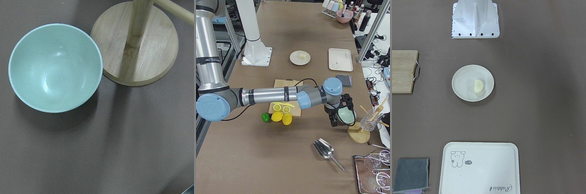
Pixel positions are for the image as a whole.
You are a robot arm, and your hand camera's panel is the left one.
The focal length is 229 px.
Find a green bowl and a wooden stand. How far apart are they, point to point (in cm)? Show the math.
Green bowl: pixel (54, 66), depth ≈ 37.7 cm
Wooden stand: pixel (141, 46), depth ≈ 38.4 cm
Difference across the image ≈ 14.8 cm
Depth difference = 38.4 - 37.7 = 0.7 cm
Straight-line distance = √(difference across the image² + depth difference²) = √(14.8² + 0.7²) = 14.8 cm
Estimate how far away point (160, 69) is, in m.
0.379
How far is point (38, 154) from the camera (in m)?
0.362
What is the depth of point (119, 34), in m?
0.388
